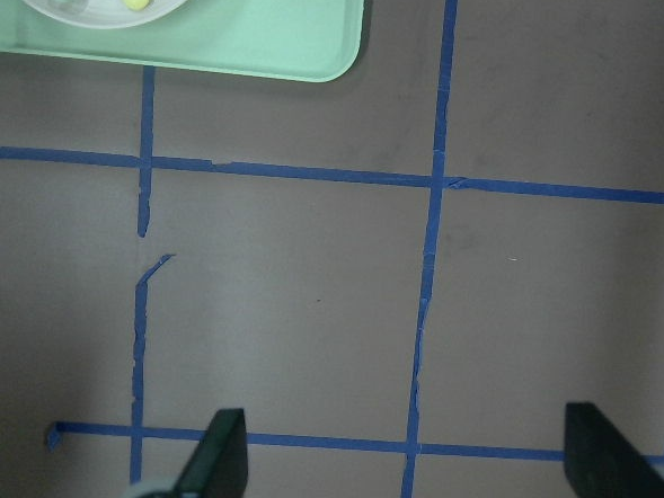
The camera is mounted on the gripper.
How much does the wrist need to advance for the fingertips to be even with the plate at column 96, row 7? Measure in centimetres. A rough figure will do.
28 cm ahead.

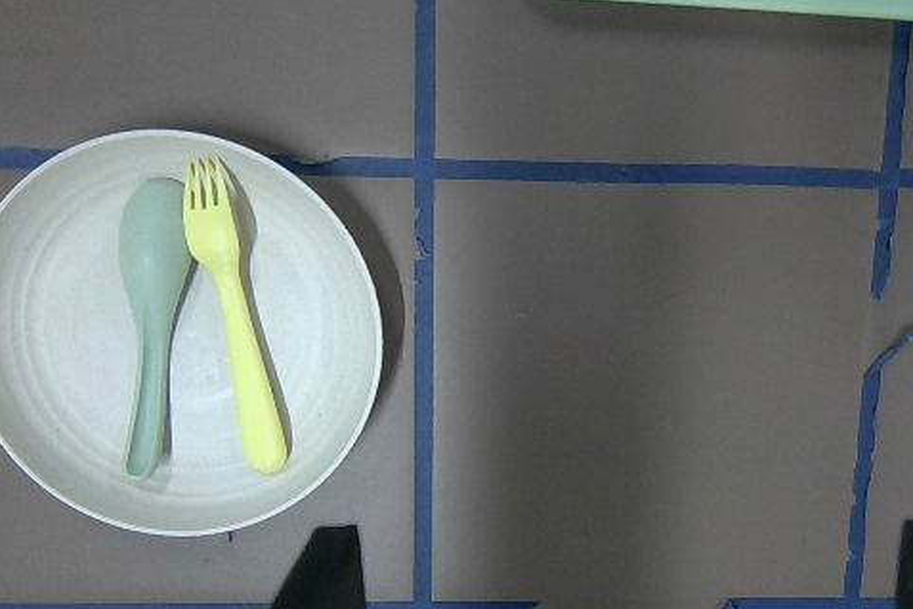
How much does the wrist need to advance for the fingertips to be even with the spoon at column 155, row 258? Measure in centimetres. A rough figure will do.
27 cm ahead.

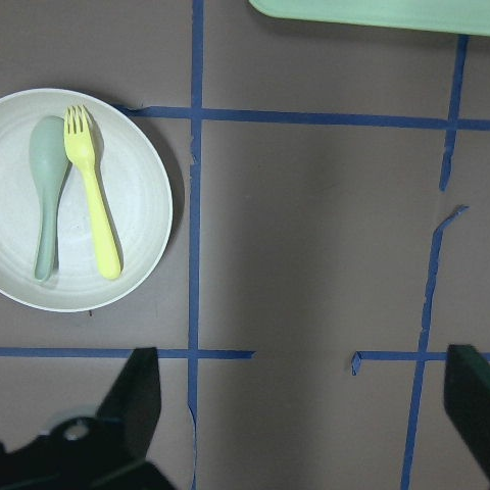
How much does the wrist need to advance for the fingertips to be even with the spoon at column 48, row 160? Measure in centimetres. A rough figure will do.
27 cm ahead.

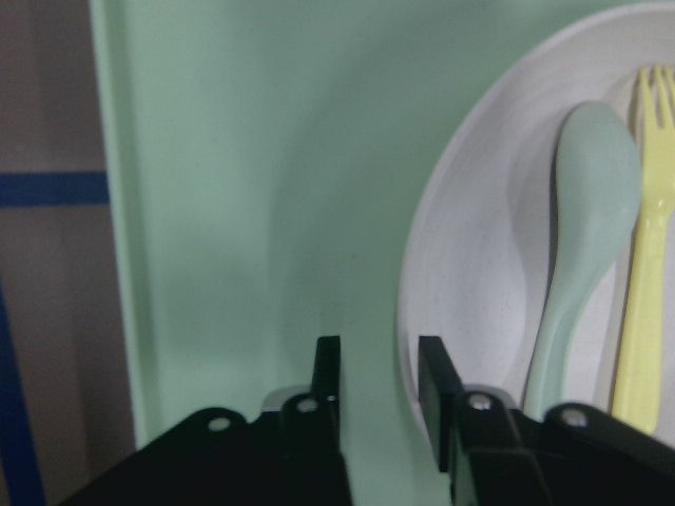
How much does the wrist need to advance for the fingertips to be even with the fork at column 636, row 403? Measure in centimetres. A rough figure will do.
5 cm ahead.

